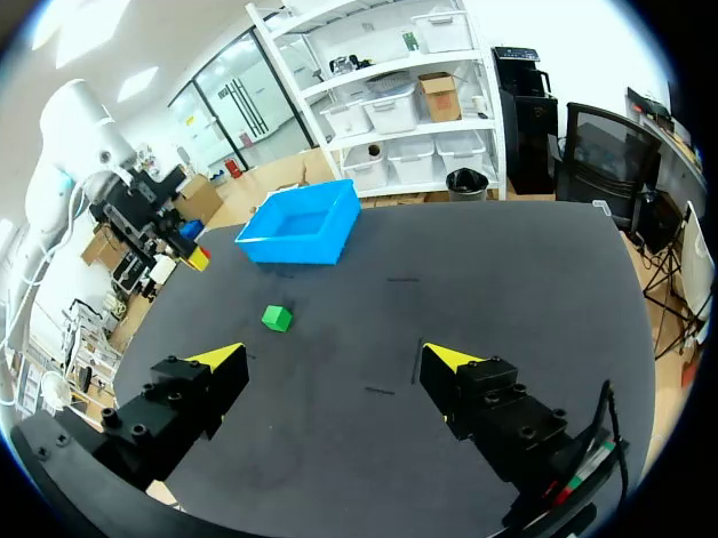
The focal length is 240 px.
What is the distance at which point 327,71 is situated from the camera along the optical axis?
3.824ft

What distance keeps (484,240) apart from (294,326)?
0.323 meters

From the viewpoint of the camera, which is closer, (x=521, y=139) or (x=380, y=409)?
(x=380, y=409)

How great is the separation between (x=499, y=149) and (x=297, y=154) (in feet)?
9.571

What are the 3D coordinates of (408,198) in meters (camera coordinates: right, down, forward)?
(0.347, -0.487, 1.600)

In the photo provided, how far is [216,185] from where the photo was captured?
3.829m

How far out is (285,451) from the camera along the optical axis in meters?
0.226

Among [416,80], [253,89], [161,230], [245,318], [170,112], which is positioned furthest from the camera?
[170,112]

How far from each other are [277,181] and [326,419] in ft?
9.706

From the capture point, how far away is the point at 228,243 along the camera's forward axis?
615 millimetres

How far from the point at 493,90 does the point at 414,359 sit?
4.359 feet

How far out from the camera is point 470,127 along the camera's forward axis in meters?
1.058

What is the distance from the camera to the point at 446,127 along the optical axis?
3.615 ft

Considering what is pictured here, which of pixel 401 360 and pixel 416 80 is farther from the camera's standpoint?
pixel 416 80

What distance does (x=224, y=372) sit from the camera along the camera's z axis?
0.081 m

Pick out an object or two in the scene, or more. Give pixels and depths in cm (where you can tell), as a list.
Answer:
- box (302,231)
- green cube (276,320): 33.9 cm

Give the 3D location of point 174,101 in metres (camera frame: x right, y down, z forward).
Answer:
(-3.388, -3.148, 2.657)

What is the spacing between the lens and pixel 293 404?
0.271 meters
